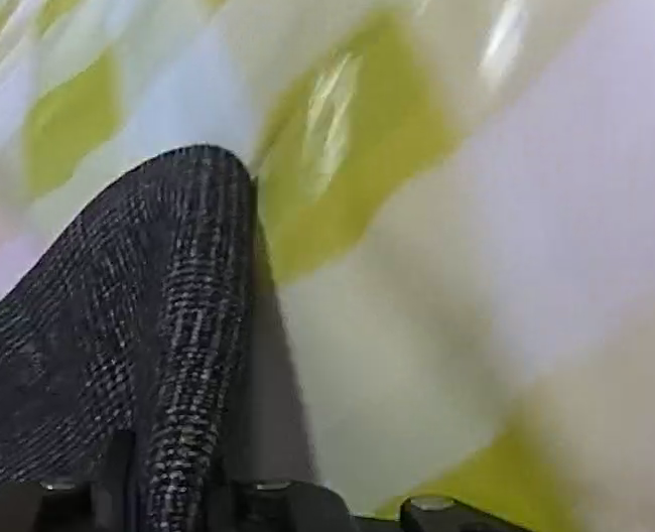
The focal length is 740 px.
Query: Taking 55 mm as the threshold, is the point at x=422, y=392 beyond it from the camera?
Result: Yep
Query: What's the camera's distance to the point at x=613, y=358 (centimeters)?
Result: Roughly 10.3 cm.
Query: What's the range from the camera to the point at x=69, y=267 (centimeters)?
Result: The camera is 18.3 cm from the point at x=69, y=267.
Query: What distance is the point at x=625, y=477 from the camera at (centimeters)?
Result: About 9.5 cm from the camera.
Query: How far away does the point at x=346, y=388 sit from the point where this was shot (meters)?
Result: 0.146 m from the camera.
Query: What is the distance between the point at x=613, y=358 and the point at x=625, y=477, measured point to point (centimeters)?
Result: Around 1.7 cm, point to point.
